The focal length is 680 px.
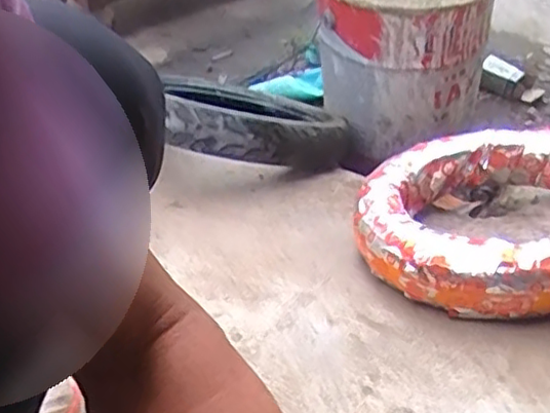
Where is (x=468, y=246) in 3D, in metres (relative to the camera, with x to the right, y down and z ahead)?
(0.199, 0.040, 0.684)

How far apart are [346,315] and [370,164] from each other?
1.613ft

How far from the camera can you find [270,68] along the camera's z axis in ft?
5.401

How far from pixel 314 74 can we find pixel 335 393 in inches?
36.49

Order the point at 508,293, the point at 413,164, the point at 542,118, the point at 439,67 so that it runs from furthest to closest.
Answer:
1. the point at 542,118
2. the point at 439,67
3. the point at 413,164
4. the point at 508,293

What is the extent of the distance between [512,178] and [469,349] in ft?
1.102

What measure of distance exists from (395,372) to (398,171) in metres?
0.318

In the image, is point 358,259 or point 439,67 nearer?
point 358,259

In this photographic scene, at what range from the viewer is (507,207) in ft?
3.274

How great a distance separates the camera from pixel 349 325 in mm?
717

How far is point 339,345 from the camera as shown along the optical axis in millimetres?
694

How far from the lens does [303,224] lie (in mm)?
917

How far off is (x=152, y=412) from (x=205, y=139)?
26.63 inches

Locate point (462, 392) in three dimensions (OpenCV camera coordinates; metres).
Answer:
(0.176, 0.175, 0.613)

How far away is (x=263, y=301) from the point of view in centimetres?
79.1

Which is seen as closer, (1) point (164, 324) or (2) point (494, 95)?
(1) point (164, 324)

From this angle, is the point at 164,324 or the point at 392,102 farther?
the point at 392,102

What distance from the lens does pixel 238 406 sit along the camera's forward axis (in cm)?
33.7

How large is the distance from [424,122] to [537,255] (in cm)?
50.9

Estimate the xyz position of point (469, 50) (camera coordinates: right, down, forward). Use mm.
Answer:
(310, -247, 1083)

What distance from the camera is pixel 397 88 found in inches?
43.18

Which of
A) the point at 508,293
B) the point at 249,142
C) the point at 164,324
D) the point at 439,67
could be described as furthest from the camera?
the point at 439,67

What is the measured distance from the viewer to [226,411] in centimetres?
33.2
